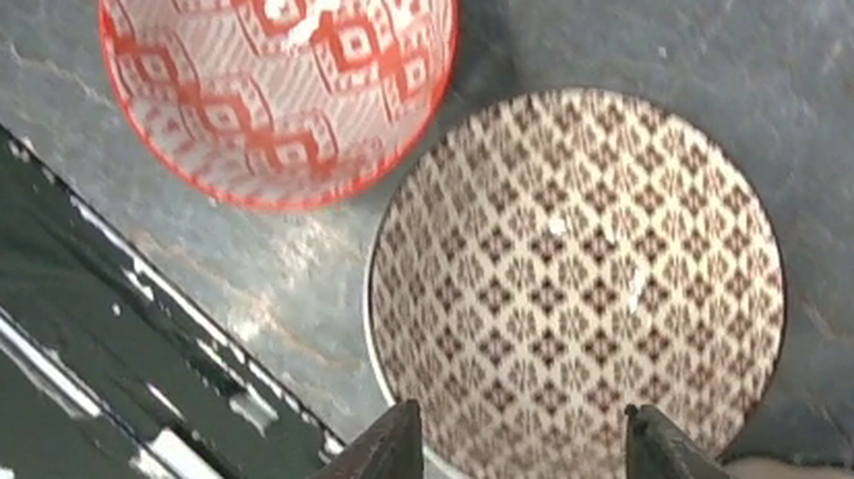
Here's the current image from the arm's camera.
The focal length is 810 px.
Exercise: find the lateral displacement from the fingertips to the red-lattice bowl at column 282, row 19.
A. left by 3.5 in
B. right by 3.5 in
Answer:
A
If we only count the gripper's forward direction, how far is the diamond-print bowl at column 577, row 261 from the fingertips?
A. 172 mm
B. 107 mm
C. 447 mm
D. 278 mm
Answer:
B
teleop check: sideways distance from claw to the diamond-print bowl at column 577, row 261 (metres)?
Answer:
right by 0.017 m
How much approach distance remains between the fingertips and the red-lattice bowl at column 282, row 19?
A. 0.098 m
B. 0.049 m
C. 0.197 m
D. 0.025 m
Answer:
C
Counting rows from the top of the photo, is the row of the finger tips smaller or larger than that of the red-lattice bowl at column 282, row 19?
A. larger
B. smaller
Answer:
A
